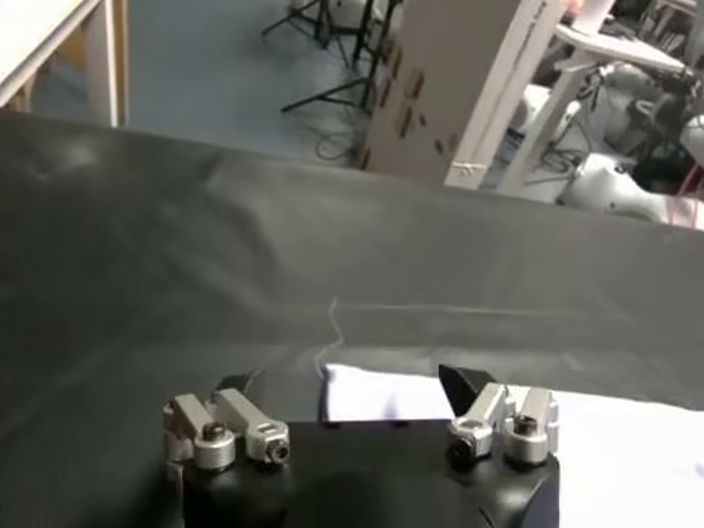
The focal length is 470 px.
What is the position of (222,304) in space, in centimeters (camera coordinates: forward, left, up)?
(26.8, 7.4, -2.3)

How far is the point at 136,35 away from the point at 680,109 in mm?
2528

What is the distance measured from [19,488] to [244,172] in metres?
0.251

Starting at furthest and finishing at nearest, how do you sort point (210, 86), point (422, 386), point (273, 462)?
point (210, 86), point (422, 386), point (273, 462)

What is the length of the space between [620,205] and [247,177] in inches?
76.81

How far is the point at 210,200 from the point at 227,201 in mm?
12

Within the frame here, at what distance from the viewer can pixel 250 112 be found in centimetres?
212.1

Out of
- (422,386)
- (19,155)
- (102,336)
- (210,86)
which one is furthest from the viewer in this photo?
(210,86)

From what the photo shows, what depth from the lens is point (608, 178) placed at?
1954mm

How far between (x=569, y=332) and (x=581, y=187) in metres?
1.917

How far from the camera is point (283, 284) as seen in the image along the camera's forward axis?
29.3 cm

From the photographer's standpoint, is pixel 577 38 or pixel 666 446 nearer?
pixel 666 446

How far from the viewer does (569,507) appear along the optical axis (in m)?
0.235

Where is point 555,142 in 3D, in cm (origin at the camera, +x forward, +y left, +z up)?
(280.9, -120.0, 71.5)

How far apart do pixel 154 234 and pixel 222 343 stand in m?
0.093

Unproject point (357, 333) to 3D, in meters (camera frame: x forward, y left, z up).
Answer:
(0.281, -0.003, -0.041)

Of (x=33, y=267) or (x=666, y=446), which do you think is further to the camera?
(x=666, y=446)

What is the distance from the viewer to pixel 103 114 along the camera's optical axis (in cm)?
87.7

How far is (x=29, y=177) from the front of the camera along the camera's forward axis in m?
0.298

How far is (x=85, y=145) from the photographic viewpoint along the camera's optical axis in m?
0.336

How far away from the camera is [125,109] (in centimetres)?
179.9

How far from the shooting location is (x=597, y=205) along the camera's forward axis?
1.971m

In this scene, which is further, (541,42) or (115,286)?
(541,42)
